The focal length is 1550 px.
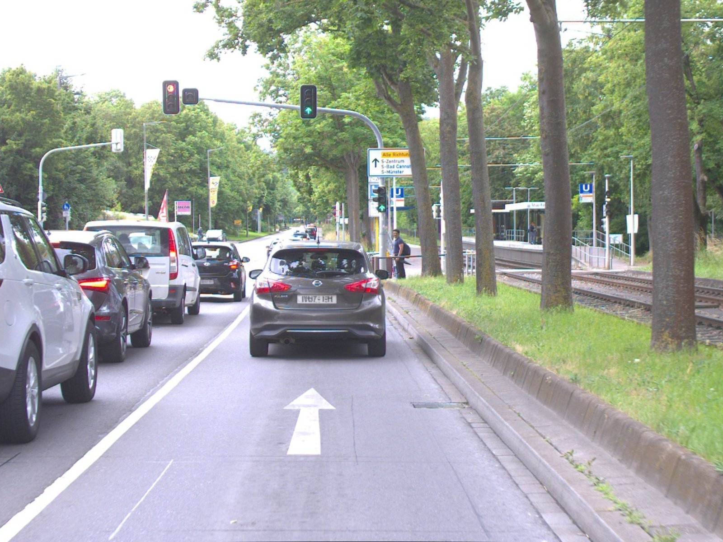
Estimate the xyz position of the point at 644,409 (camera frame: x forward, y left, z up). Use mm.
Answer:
(10112, -1848, -897)

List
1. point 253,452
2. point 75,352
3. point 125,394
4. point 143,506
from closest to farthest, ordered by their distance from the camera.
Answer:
point 143,506 < point 253,452 < point 75,352 < point 125,394

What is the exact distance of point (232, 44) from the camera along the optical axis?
123ft

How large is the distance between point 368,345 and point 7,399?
29.9 ft

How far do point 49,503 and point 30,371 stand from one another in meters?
2.34

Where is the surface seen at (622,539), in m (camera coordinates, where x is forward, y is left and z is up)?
(7.26, -1.23, -1.25)

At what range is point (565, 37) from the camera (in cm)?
2060

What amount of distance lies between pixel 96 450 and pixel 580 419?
355cm

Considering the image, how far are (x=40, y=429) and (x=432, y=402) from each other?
4.58 metres

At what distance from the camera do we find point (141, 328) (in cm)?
1980

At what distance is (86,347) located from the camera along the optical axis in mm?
13625

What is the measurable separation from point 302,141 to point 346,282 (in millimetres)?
55286

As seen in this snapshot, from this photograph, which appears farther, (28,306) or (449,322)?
(449,322)

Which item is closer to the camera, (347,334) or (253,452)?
(253,452)

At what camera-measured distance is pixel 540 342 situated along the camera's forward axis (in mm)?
16909

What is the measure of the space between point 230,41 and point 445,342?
1791 centimetres

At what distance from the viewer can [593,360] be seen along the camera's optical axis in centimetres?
1347

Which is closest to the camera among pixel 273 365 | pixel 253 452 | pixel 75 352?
pixel 253 452

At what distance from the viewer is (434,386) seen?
16229 millimetres

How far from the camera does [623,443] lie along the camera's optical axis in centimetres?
973

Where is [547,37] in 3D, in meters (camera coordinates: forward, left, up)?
(20.68, -2.49, 3.10)

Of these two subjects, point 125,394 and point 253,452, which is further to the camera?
point 125,394

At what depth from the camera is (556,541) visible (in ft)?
25.9
